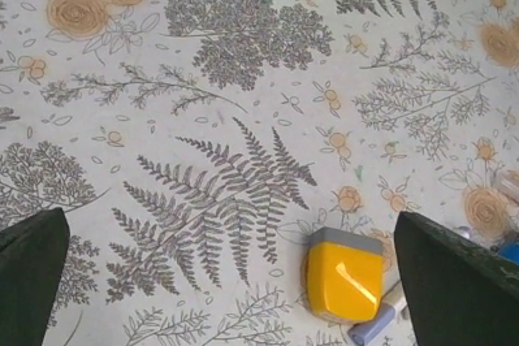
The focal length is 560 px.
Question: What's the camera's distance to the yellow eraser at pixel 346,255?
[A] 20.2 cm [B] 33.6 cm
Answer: B

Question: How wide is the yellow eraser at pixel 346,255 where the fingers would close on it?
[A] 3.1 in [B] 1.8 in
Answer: B

